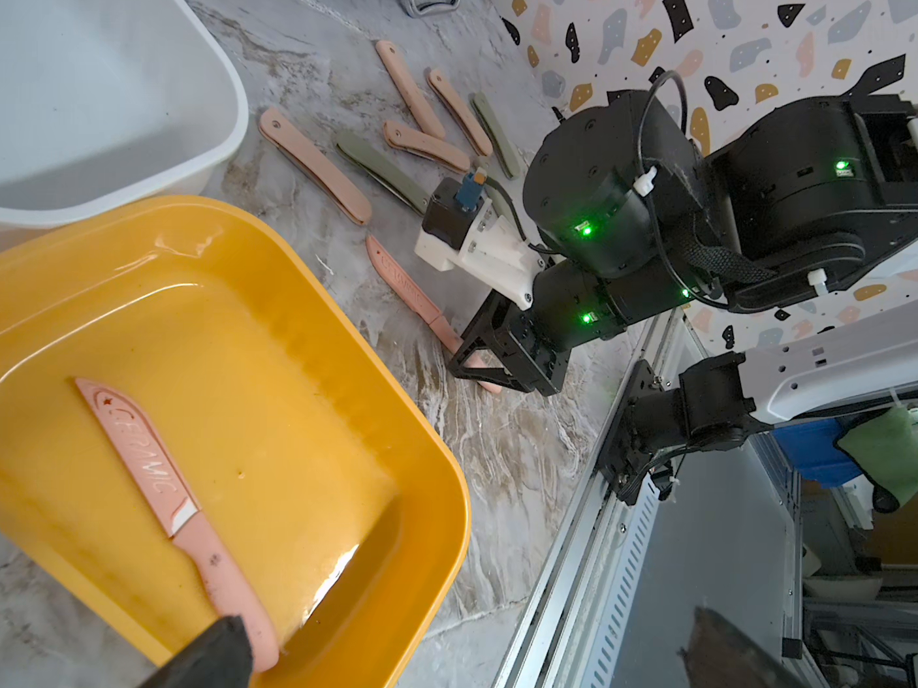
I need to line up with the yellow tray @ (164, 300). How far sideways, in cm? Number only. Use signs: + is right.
-17.4

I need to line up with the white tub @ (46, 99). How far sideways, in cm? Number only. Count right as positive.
-23.0

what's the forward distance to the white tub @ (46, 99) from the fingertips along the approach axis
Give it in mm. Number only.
219

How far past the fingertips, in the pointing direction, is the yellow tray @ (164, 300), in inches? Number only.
7.2

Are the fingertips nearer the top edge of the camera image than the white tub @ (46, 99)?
no

